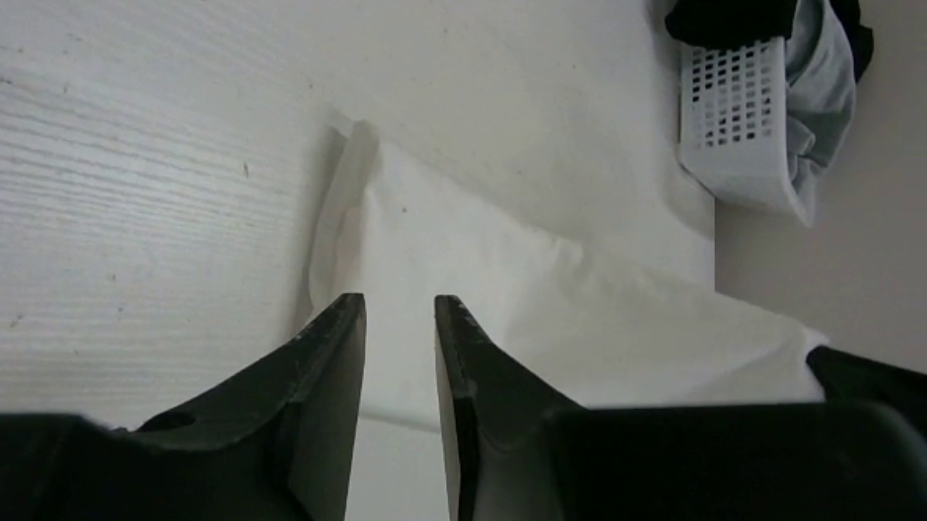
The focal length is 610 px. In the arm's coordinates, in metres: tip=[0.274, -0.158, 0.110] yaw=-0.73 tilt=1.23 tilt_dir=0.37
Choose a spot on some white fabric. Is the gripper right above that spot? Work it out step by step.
White fabric: at (578, 325)
Going straight down, the gripper lands at: (183, 311)
Offset right in the image ≈ 0.252 m
Offset up in the image ≈ -0.009 m
Image right, in the arm's axes = (cos(yaw), sin(yaw)) = (cos(-0.73), sin(-0.73)) = (0.745, -0.667)
Image up, in the arm's axes = (-sin(yaw), cos(yaw)) = (0.667, 0.745)
Move = offset right * image right + offset up * image up = 0.252 * (0.745, -0.667) + (-0.009) * (0.667, 0.745) = (0.182, -0.175) m
New position = tip + move = (0.274, -0.158) + (0.182, -0.175) = (0.456, -0.333) m
Length of the move = sqrt(0.182^2 + (-0.175)^2) = 0.252 m
Lined up (within 0.02 m)? 0.252 >= 0.02, so no
